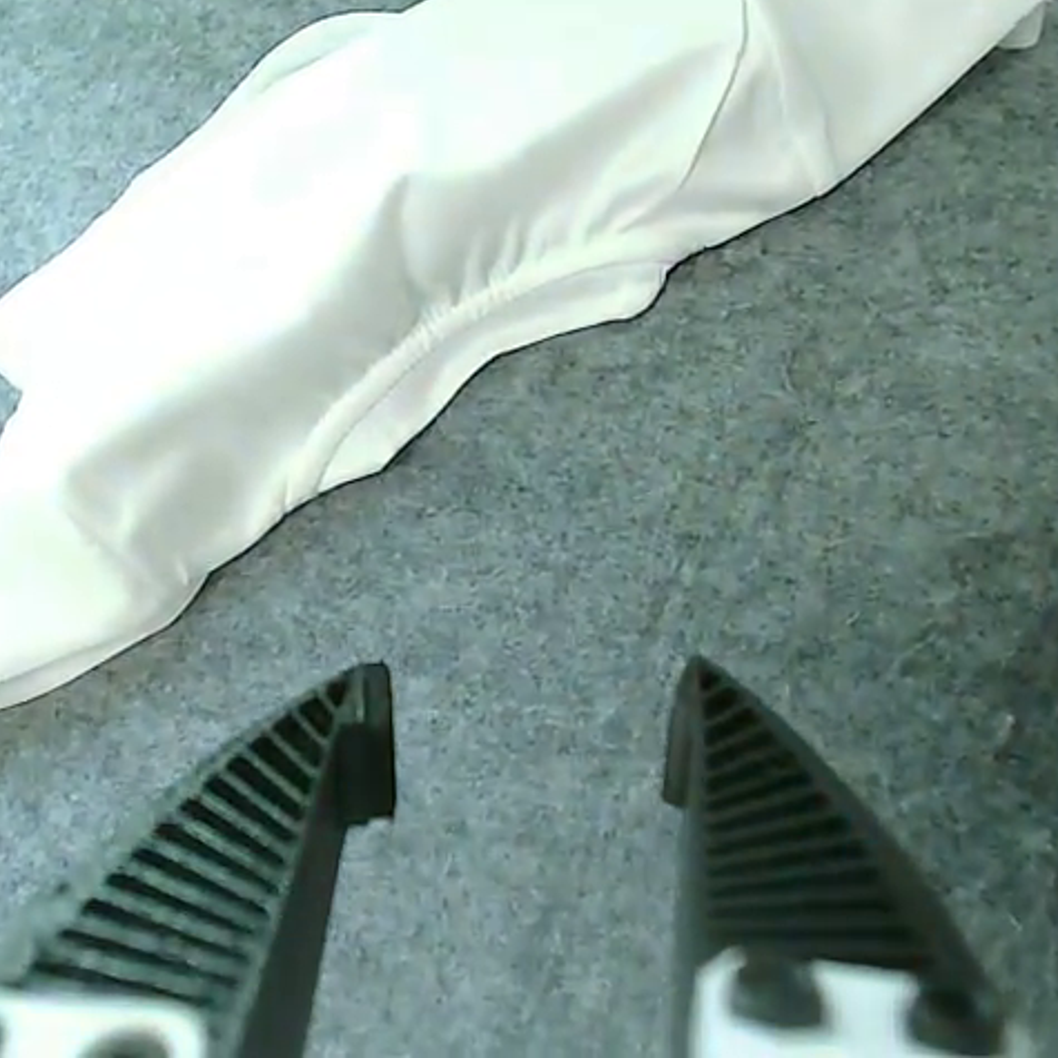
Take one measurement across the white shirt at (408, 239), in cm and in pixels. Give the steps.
Actual size ≈ 11.8 cm
Opposite edges: (280, 43), (489, 362)
Apparent size = √((489 - 280)² + (362 - 43)²) = 381 px
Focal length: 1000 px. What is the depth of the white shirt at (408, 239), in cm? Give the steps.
Depth = focal length × actual size / apparent size = 1000 × 11.8 / 381 = 31.0 cm
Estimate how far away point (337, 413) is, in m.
0.315
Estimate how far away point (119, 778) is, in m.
0.310
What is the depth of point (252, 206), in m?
0.291
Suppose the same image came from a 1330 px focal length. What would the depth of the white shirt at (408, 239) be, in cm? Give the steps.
Depth = focal length × actual size / apparent size = 1330 × 11.8 / 381 = 41.2 cm
